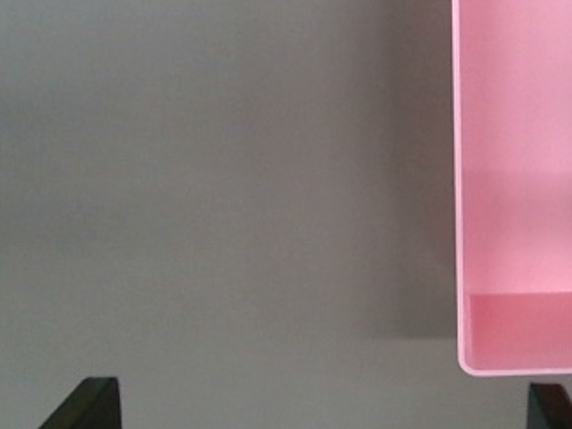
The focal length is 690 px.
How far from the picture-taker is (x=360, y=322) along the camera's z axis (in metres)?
0.599

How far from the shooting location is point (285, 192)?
22.31 inches

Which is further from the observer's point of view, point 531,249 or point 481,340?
point 531,249

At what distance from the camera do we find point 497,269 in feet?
1.840

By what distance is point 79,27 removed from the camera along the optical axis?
544 mm

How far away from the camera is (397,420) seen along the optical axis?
2.064 ft

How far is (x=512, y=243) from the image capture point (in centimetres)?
55.1

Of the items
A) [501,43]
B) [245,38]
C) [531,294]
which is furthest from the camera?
[531,294]

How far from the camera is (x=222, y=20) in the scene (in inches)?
20.63

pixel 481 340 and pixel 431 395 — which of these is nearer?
pixel 481 340

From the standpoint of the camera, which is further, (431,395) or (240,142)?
(431,395)

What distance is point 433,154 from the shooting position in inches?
21.08

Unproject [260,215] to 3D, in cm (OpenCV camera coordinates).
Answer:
(-2.0, 0.0, 57.7)

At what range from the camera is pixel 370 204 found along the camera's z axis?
1.834 feet

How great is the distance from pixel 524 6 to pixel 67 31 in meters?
0.350

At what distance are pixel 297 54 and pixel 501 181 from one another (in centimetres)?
18.8

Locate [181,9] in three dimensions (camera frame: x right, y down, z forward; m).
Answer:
(-0.079, -0.156, 0.526)

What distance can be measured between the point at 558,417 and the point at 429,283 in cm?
45.3

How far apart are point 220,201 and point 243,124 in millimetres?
69

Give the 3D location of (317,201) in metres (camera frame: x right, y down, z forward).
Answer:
(0.026, -0.012, 0.565)

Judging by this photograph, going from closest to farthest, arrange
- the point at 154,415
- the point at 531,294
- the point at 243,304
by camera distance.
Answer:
the point at 531,294
the point at 243,304
the point at 154,415

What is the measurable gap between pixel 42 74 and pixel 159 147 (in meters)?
0.107

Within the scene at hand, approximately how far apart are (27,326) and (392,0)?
42.3 centimetres
